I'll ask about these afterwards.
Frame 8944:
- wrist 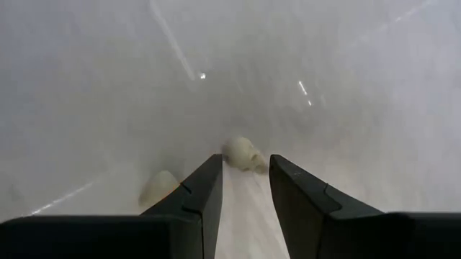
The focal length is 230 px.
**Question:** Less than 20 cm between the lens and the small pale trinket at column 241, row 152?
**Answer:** Yes

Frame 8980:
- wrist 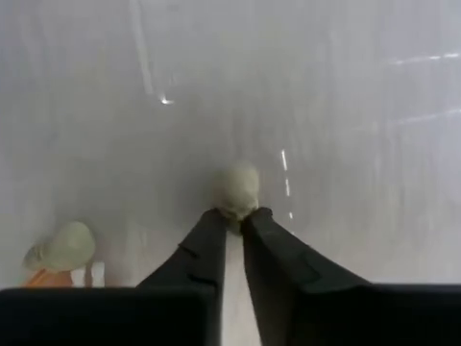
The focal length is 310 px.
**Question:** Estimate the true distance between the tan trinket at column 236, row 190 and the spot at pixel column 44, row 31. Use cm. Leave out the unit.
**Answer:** 7.7

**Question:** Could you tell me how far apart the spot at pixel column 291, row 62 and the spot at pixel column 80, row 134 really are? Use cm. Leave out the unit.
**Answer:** 7.1

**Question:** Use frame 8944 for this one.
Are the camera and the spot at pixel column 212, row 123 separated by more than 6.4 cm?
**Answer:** Yes

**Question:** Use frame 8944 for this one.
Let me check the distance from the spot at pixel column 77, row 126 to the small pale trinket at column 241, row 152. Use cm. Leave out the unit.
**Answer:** 8.8

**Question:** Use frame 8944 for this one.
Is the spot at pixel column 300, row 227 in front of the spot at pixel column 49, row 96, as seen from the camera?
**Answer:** Yes

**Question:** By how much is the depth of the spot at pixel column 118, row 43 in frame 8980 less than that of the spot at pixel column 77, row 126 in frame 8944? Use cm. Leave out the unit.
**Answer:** 2.9

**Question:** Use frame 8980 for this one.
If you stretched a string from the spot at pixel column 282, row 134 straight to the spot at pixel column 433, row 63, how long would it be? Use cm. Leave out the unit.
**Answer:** 5.5

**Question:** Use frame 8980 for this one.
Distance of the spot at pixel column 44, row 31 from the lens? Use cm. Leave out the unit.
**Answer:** 9.1

